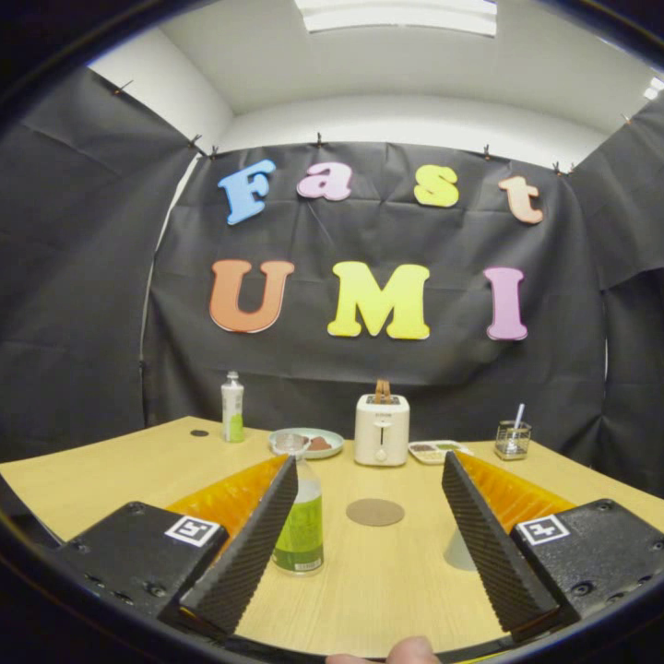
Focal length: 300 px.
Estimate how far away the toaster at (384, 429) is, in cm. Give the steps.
Real span ≈ 11.7 cm
Edges: (355, 428), (409, 431)
Span in the image = √((409 - 355)² + (431 - 428)²) = 54 px
Depth = focal length · real span / span in the image = 300 · 11.7 / 54 = 65.0 cm
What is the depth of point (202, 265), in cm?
93.2
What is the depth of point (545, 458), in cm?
60.2
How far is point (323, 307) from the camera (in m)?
0.954
